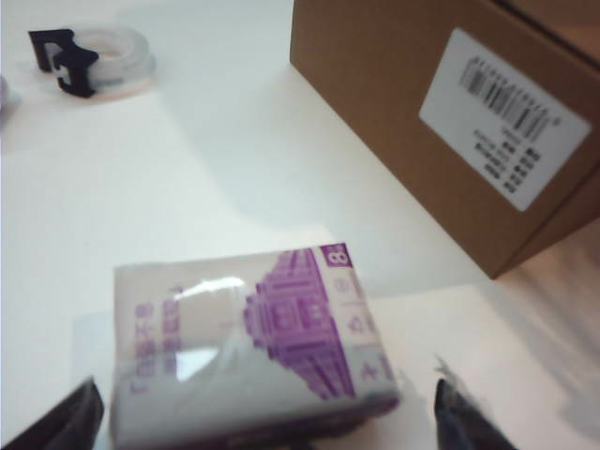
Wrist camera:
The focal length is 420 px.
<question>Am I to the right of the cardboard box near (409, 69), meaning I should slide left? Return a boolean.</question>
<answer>false</answer>
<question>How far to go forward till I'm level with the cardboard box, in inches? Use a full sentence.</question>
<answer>The forward offset of the cardboard box from the gripper's fingertips along the approach axis is 5 inches.</answer>
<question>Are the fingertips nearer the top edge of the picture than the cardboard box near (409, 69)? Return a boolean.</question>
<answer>False.</answer>
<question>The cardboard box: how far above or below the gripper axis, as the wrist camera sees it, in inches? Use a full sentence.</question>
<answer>Aligning the fingers with the cardboard box, as seen in the wrist camera, takes a vertical move of 2 inches up.</answer>
